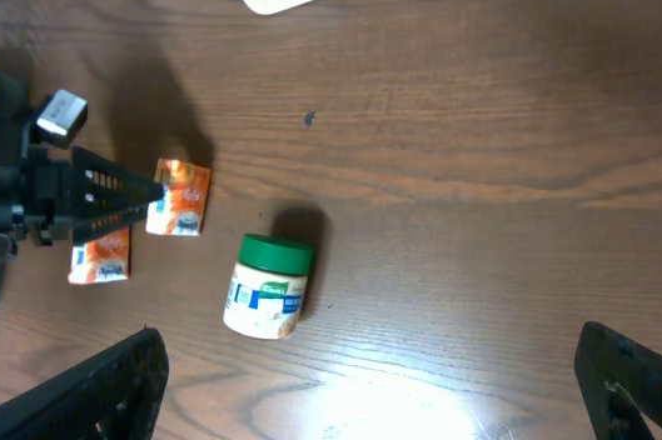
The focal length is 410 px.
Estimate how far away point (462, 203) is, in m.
0.369
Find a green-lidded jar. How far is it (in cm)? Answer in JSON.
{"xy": [274, 259], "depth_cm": 34.9}
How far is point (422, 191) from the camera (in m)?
0.379
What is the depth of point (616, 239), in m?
0.332
